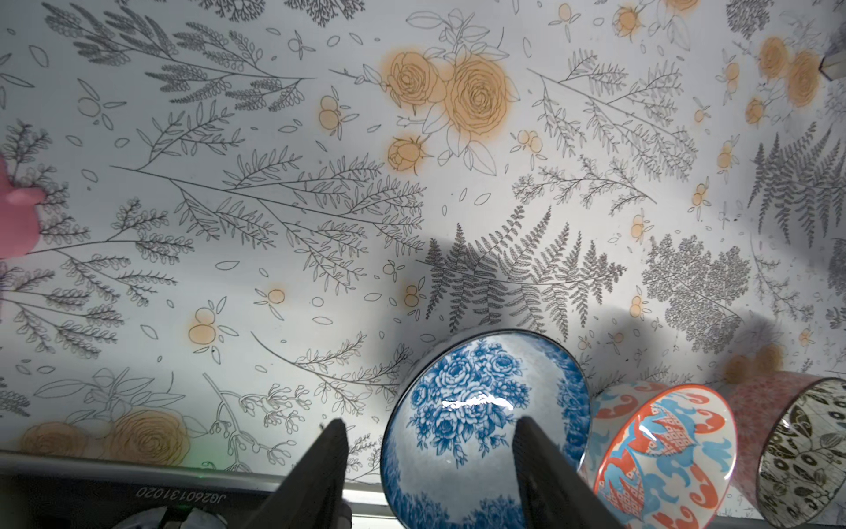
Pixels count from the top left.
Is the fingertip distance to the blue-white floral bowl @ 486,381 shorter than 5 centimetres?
No.

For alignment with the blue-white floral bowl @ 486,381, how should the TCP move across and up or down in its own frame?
Right 4.0 centimetres, down 6.9 centimetres.

